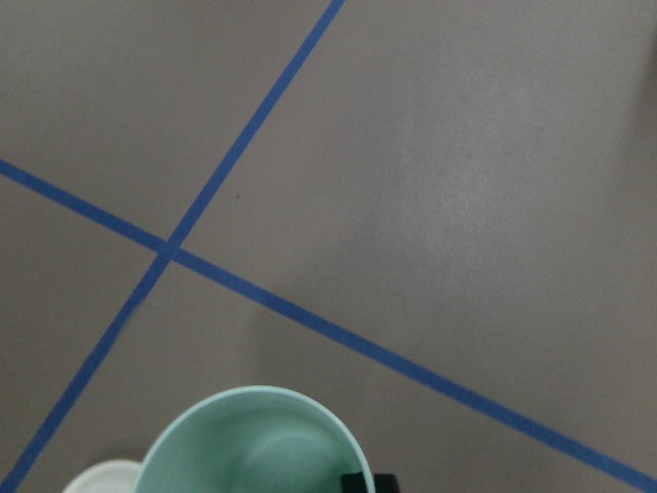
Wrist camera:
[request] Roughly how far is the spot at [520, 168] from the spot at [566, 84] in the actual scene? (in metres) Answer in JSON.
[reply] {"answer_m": 0.091}
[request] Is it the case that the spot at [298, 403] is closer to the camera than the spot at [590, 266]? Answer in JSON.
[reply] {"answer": true}
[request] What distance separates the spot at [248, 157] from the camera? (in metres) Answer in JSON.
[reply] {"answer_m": 0.350}
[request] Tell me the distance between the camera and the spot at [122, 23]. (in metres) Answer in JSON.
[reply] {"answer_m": 0.389}
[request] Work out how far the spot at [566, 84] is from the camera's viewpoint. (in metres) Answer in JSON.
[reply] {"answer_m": 0.380}
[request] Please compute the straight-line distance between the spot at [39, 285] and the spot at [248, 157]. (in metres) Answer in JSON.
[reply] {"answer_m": 0.165}
